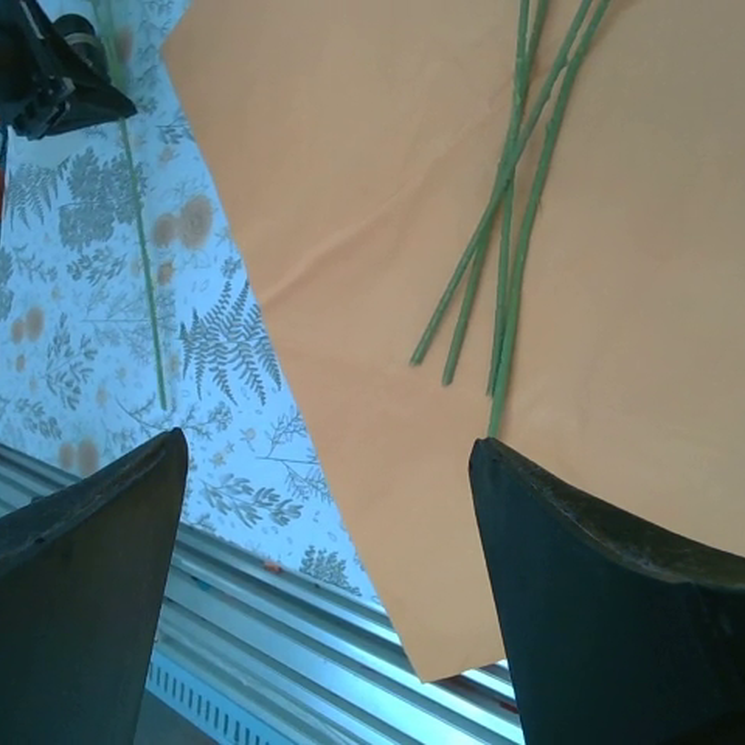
**Question:** With x growing to the right, is centre_x minus the stem seen at (553,131)'s x greater than zero? Return JSON.
**Answer:** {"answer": "no"}

**Question:** Which side of the photo is the stem seen at (553,131) on, left or right? Return JSON.
**Answer:** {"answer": "right"}

